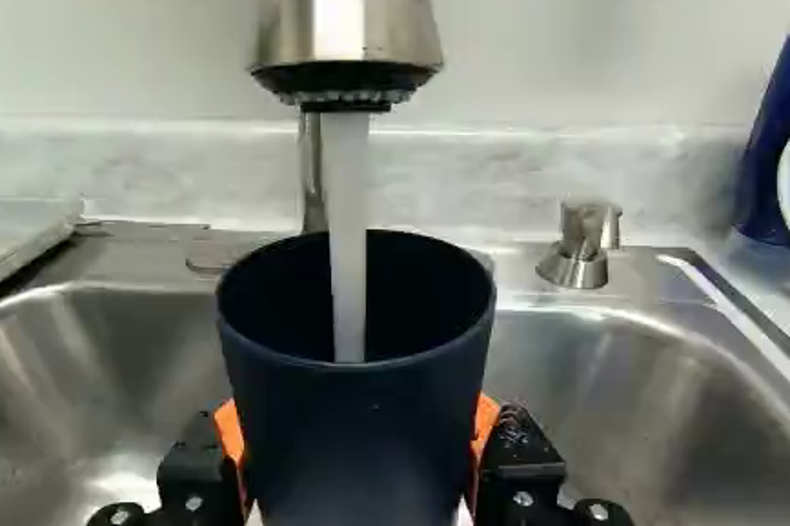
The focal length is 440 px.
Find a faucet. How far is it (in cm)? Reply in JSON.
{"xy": [348, 39], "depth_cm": 9.7}
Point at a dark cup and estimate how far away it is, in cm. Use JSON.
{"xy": [357, 448], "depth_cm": 9.9}
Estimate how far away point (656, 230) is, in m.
0.400
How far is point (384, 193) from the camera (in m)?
0.414
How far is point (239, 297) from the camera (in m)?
0.136
